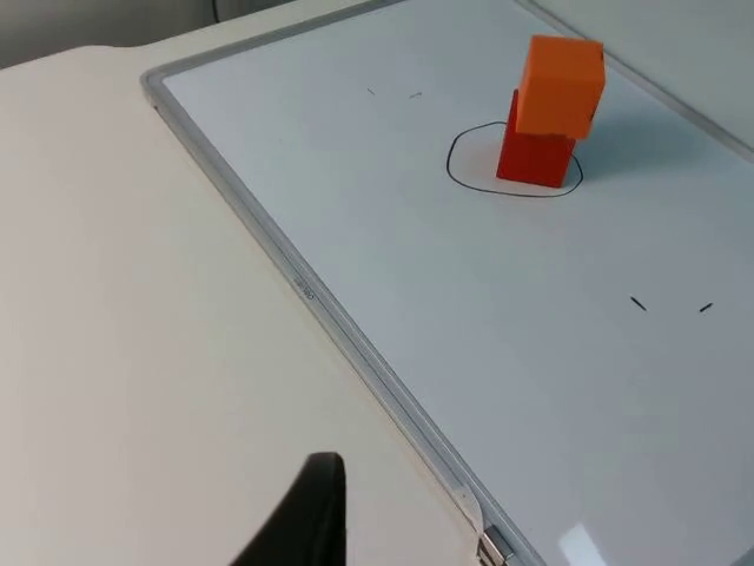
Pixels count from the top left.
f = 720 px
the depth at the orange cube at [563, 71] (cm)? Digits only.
49.0
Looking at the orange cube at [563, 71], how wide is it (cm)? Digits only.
5.4
